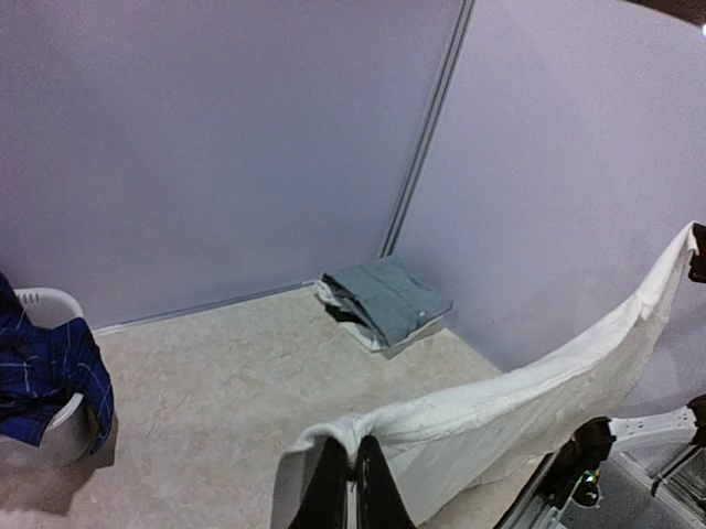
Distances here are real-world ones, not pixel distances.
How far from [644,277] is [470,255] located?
18.01 inches

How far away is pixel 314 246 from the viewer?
95.9 centimetres

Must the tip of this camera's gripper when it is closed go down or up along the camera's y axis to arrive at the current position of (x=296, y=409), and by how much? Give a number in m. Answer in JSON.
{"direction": "down", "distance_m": 0.217}

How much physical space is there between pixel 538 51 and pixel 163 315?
1.047 m

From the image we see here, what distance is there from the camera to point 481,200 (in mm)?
915

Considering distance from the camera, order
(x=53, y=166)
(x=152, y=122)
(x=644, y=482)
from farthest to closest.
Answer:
(x=644, y=482), (x=152, y=122), (x=53, y=166)

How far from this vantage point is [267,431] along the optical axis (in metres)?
0.574

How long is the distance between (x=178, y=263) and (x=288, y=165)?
1.017 ft

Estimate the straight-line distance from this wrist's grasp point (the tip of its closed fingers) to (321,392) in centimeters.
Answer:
62.7

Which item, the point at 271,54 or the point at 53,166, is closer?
the point at 53,166

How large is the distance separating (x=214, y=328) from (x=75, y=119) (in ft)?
1.616

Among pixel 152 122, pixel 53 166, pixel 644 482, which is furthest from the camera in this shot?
pixel 644 482

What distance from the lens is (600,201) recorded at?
0.686 metres

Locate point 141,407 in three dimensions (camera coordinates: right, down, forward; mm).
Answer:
(-350, 249, 531)

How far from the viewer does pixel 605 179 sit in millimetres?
671

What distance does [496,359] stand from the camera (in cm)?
93.5

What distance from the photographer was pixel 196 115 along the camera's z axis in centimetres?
58.3

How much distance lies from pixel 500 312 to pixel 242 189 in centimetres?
69.5

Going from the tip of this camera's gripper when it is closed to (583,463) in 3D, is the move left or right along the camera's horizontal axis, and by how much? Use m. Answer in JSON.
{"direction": "right", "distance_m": 0.435}

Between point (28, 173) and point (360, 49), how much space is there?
680 millimetres

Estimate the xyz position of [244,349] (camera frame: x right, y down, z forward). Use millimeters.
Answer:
(-214, 184, 723)

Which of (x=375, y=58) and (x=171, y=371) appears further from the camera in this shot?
(x=375, y=58)

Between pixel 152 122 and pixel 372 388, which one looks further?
pixel 372 388

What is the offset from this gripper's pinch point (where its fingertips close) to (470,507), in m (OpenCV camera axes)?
(0.203, 0.370, 0.426)

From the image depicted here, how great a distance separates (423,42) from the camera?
2.687 ft

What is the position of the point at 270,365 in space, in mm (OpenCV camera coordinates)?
(-156, 210, 708)

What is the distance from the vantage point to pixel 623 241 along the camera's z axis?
0.658 m
